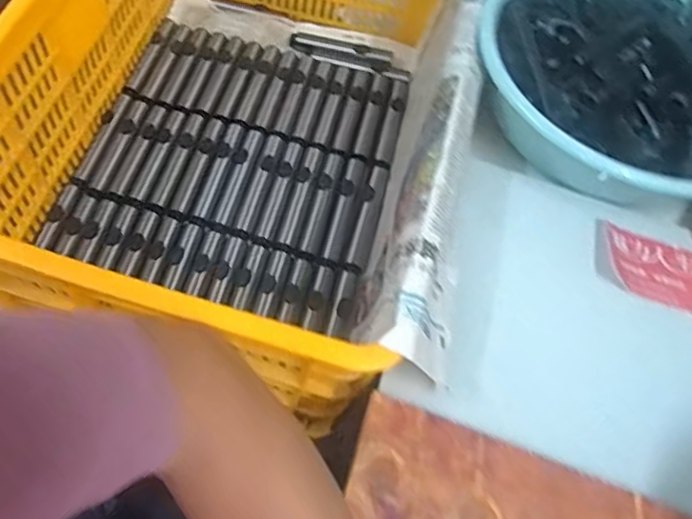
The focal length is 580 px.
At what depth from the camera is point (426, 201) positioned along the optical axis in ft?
1.49

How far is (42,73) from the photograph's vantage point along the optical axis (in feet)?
1.76

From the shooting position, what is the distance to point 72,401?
8.46 inches

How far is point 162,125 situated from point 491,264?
0.43 m

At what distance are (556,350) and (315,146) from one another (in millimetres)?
376

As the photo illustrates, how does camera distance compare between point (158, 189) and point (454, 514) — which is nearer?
point (454, 514)

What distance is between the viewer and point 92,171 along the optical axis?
0.67 meters

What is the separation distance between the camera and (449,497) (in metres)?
0.42

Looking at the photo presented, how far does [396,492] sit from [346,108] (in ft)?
1.63

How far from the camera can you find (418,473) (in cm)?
42.5

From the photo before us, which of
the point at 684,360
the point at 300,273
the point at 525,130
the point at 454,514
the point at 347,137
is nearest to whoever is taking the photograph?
the point at 454,514

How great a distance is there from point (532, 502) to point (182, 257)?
405 mm

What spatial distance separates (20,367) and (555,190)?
49.8cm

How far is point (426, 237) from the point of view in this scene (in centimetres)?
43.7

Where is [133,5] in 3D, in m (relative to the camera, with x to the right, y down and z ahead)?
(-0.277, -0.332, 0.699)

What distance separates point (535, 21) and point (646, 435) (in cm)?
37.2

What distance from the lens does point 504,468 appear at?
43.6 centimetres

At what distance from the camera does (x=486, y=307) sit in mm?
510

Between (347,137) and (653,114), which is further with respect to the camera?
(347,137)

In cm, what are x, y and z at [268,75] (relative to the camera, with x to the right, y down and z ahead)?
(-10.7, -25.2, 76.5)

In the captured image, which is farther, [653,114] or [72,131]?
[72,131]

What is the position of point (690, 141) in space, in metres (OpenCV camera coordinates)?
(0.292, -0.105, 0.543)

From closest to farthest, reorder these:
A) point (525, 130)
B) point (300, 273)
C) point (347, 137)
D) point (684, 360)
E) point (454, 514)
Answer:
point (454, 514) < point (684, 360) < point (525, 130) < point (300, 273) < point (347, 137)
